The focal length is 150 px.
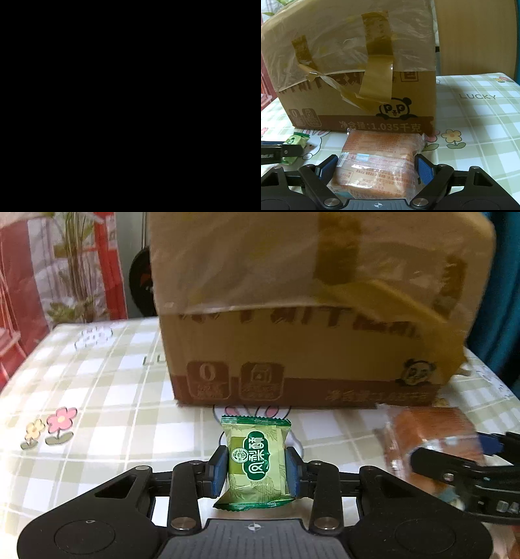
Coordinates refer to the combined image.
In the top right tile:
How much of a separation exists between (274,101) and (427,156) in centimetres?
62.1

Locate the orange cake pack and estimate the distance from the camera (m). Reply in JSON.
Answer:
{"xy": [379, 159], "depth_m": 0.126}

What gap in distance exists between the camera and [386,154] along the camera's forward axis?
0.425ft

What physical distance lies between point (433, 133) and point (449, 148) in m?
0.034

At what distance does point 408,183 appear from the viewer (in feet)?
0.357

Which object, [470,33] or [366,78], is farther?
[470,33]

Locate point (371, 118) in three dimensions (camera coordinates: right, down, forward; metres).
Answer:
(-0.028, 0.019, 0.220)

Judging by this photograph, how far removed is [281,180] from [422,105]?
0.173 meters

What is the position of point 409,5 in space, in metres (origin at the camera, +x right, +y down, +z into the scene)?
(0.022, -0.104, 0.132)

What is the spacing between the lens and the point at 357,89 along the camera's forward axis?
0.196 m

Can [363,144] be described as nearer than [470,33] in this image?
Yes

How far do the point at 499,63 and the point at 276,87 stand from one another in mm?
675

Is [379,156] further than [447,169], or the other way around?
[379,156]

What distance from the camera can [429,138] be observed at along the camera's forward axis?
217 millimetres

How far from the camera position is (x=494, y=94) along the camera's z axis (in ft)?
0.990

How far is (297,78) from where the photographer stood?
0.675ft

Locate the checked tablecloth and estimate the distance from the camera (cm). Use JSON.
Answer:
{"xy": [484, 133], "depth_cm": 20.3}

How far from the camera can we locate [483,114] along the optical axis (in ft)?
0.798

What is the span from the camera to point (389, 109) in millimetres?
207
